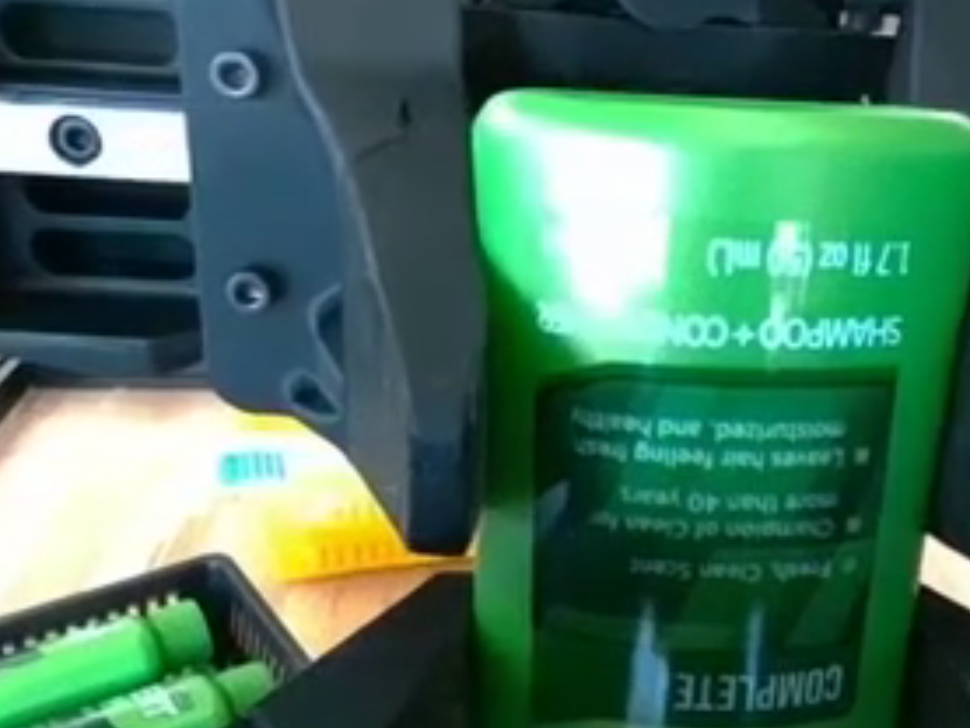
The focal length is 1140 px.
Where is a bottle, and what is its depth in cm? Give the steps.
Location: (719, 516)
Edge pixels: (472, 580), (910, 588)
Size in the image = sqrt((910 - 472)^2 + (588 - 580)^2) = 438 px
Physical size ≈ 3.3 cm
Depth = focal length * physical size / size in the image = 1140 * 3.3 / 438 = 8.6 cm
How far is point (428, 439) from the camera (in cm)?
7.3
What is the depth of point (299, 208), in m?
0.128
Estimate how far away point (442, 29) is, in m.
0.112
